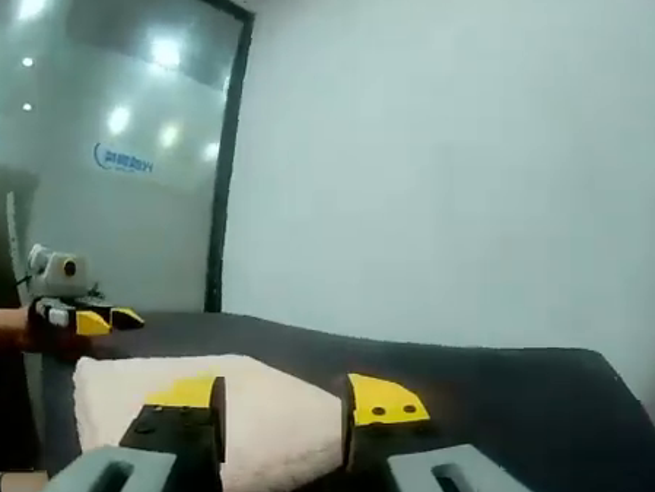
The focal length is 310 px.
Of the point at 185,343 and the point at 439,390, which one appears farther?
the point at 185,343

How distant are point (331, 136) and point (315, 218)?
25.3 centimetres

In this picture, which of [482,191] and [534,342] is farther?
[482,191]

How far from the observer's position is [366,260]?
0.779 m

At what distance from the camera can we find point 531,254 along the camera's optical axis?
51.4cm

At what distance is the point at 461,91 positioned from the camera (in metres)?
0.618

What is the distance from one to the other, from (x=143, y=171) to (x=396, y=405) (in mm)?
1179

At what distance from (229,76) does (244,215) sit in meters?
0.727

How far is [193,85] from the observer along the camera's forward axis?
112.3 cm

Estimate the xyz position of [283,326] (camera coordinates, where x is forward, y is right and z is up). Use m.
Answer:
(0.894, -0.127, -0.241)

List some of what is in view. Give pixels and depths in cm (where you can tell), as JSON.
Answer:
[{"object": "table", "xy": [511, 390], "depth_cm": 31.1}, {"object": "towel", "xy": [261, 419]}]

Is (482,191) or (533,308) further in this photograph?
(482,191)

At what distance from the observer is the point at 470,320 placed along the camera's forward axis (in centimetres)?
59.3

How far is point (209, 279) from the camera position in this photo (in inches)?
46.57

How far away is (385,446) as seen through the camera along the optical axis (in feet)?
0.219

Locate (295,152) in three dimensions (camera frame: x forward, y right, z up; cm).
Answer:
(98.8, -10.3, 31.0)

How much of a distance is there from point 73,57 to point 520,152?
1.440 metres

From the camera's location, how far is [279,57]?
110.7 cm
